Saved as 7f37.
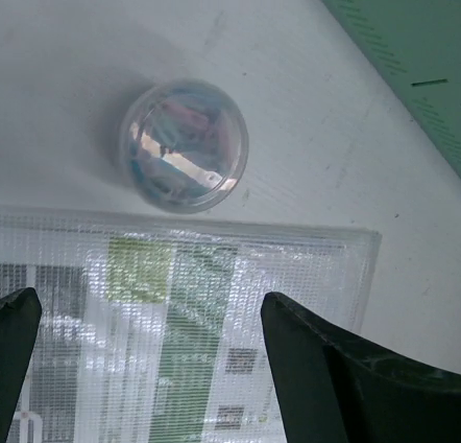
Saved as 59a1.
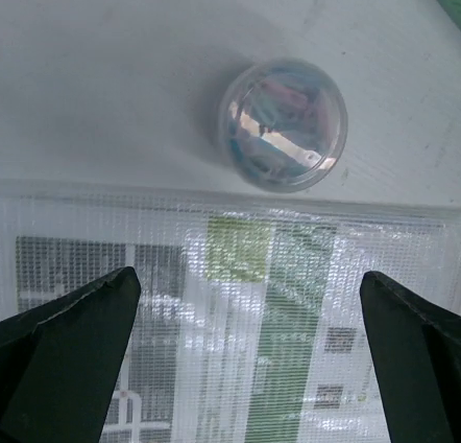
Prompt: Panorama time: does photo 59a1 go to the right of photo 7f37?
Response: no

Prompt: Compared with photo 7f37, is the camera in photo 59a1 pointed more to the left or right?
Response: left

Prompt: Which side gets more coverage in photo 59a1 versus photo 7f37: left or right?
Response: left

